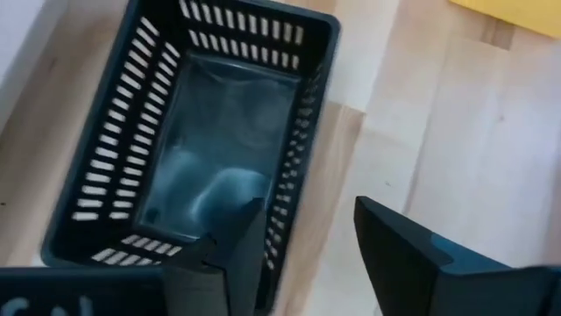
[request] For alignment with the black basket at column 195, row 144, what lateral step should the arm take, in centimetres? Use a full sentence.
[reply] The left-right offset of the black basket at column 195, row 144 with respect to the end effector is 7.0cm to the left.
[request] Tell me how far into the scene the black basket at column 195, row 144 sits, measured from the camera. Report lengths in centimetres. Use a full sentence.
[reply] Seen from the camera, the black basket at column 195, row 144 lies at a depth of 19.4cm.
